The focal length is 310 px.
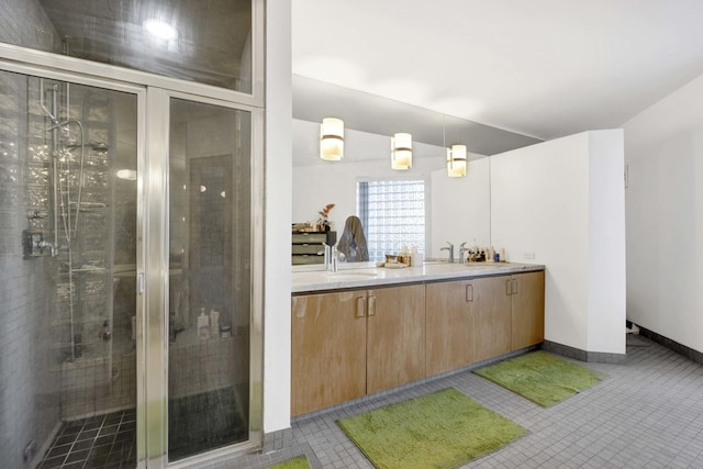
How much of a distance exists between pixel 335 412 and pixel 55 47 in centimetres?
261

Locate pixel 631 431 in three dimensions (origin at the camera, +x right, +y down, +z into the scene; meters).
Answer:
(1.78, 1.25, 2.00)

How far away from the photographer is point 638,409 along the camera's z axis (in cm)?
227

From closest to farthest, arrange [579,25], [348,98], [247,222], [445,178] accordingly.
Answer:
[247,222], [579,25], [348,98], [445,178]

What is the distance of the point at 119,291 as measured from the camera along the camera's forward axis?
156 centimetres

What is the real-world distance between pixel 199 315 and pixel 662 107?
501cm

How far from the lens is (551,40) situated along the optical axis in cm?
243

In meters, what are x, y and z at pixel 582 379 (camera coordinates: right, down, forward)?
(2.02, 1.27, 2.75)

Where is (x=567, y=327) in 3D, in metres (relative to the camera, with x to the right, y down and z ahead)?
(2.27, 0.98, 3.30)

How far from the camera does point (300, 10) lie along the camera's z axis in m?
2.05

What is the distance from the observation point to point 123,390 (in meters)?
1.57

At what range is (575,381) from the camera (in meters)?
2.70

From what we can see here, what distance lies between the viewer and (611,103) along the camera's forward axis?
140 inches

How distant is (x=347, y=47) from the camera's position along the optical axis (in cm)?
242

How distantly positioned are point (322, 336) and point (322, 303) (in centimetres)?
22

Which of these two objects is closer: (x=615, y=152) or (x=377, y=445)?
(x=377, y=445)

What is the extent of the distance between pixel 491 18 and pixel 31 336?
3.21m

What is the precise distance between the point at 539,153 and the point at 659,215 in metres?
1.63

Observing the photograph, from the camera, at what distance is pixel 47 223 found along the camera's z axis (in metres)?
1.45

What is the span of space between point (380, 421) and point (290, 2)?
2706mm

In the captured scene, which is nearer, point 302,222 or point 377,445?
point 377,445

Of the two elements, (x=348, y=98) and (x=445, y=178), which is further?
(x=445, y=178)

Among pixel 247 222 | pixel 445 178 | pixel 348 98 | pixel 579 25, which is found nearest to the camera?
pixel 247 222
